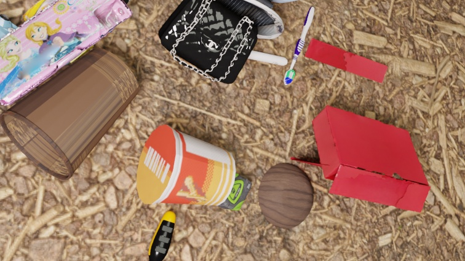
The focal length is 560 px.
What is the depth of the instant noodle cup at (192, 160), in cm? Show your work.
Opposite edges: (137, 168), (236, 168)
True span parallel to the image plane ~ 16.0 cm
Span in the image = 236 - 137 = 99 px
Distance = focal length * true span / span in the image = 560 * 16.0 / 99 = 90.5 cm
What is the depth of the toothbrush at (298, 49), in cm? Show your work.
Opposite edges: (314, 8), (286, 85)
True span parallel to the image plane ~ 16.7 cm
Span in the image = sqrt((314 - 286)**2 + (85 - 8)**2) = 82 px
Distance = focal length * true span / span in the image = 560 * 16.7 / 82 = 114.0 cm
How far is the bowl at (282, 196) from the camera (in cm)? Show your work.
Opposite edges: (286, 163), (286, 229)
True span parallel to the image plane ~ 12.2 cm
Span in the image = 229 - 163 = 66 px
Distance = focal length * true span / span in the image = 560 * 12.2 / 66 = 103.5 cm
